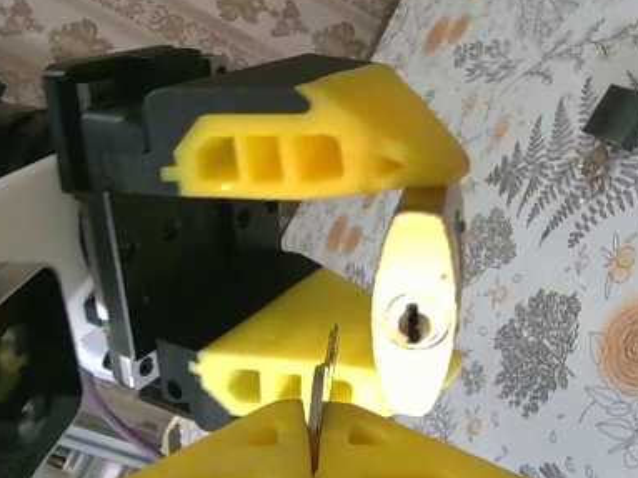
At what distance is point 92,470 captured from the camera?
43.90 inches

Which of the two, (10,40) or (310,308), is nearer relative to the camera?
(310,308)

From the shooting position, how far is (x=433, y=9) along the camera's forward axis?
614 mm

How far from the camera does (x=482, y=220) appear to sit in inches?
15.96

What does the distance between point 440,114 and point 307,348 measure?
14.95 inches

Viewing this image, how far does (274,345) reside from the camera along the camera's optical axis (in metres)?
0.17

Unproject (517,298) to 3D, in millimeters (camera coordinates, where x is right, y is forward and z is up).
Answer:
(105, 349, -31)

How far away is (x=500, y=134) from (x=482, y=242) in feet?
0.26

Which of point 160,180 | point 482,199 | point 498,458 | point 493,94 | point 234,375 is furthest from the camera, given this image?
point 493,94

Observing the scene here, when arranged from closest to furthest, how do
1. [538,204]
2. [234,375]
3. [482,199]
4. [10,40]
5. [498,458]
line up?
1. [234,375]
2. [498,458]
3. [538,204]
4. [482,199]
5. [10,40]

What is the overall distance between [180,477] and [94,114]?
10.6 cm

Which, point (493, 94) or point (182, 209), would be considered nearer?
point (182, 209)

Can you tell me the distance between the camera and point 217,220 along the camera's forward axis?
0.20 meters

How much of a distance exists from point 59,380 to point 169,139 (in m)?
0.06

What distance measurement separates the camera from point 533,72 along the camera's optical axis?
1.369ft

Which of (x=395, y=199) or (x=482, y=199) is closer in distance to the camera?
(x=482, y=199)

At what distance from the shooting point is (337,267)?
0.58 meters

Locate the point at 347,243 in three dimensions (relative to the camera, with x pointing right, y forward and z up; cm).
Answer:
(2.5, 57.7, -0.4)

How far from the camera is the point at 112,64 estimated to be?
167 mm

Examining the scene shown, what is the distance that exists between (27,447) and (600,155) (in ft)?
0.95

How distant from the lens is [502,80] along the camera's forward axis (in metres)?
0.45

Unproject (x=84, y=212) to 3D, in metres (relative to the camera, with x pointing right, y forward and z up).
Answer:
(-0.061, 0.169, 0.007)
